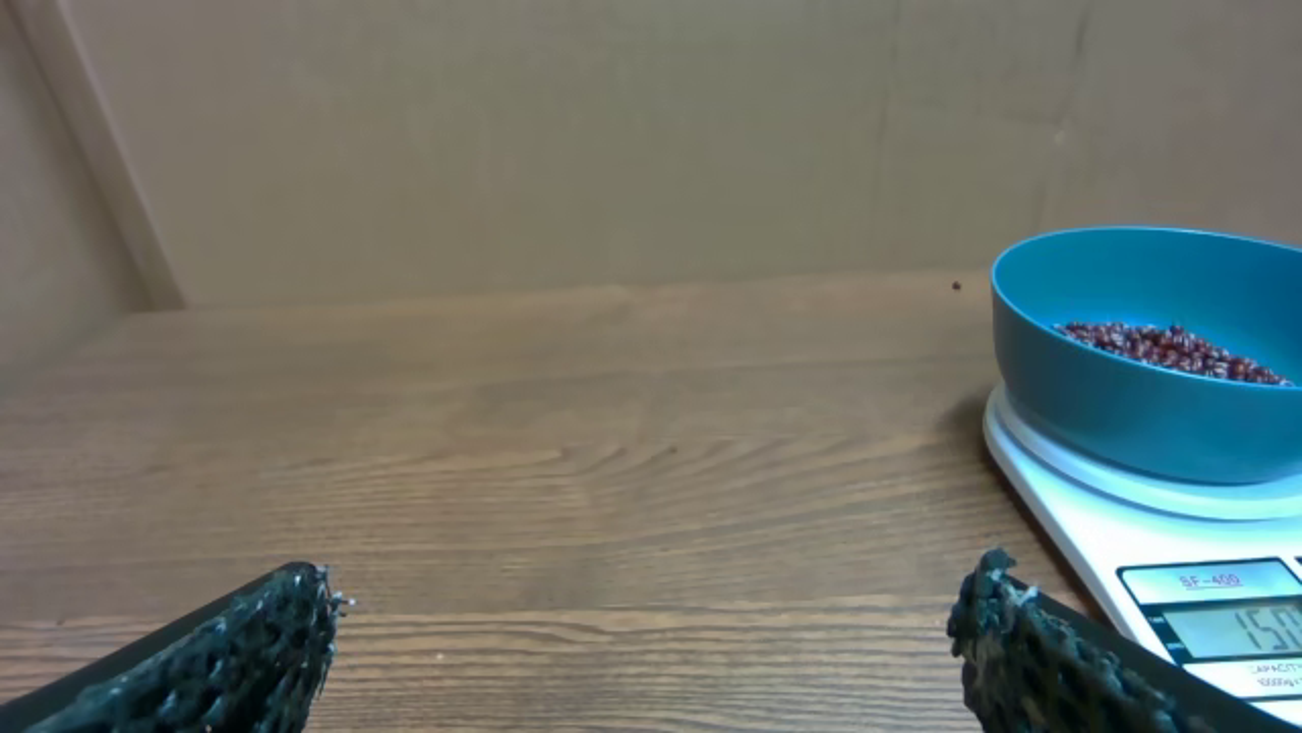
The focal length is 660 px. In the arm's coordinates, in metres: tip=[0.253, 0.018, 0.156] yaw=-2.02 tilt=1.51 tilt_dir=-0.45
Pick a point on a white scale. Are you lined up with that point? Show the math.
White scale: at (1187, 567)
Where the gripper would land if it went straight down: below the image
Gap right in the image ≈ 0.209 m
Gap up in the image ≈ 0.124 m
Image right, in the arm's axes = (cos(yaw), sin(yaw)) = (cos(-2.02), sin(-2.02)) = (-0.434, -0.901)
Image up, in the arm's axes = (-sin(yaw), cos(yaw)) = (0.901, -0.434)
Move = gap right × image right + gap up × image up = 0.209 × (-0.434, -0.901) + 0.124 × (0.901, -0.434) = (0.021, -0.242) m
Goal = tip + move = (0.253, 0.018) + (0.021, -0.242) = (0.274, -0.224) m
Distance to move = √(0.021² + (-0.242)²) = 0.243 m
Lined up (within 0.02 m)? 0.243 ≥ 0.02, so no
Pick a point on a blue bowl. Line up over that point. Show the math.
Blue bowl: at (1182, 426)
Where the gripper would land if it went straight down: below the image
Gap right in the image ≈ 0.206 m
Gap up in the image ≈ 0.147 m
Image right, in the arm's axes = (cos(yaw), sin(yaw)) = (cos(-2.02), sin(-2.02)) = (-0.434, -0.901)
Image up, in the arm's axes = (-sin(yaw), cos(yaw)) = (0.901, -0.434)
Move = gap right × image right + gap up × image up = 0.206 × (-0.434, -0.901) + 0.147 × (0.901, -0.434) = (0.043, -0.249) m
Goal = tip + move = (0.253, 0.018) + (0.043, -0.249) = (0.296, -0.231) m
Distance to move = √(0.043² + (-0.249)²) = 0.253 m
Already lined up (within 0.02 m)? 0.253 ≥ 0.02, so no
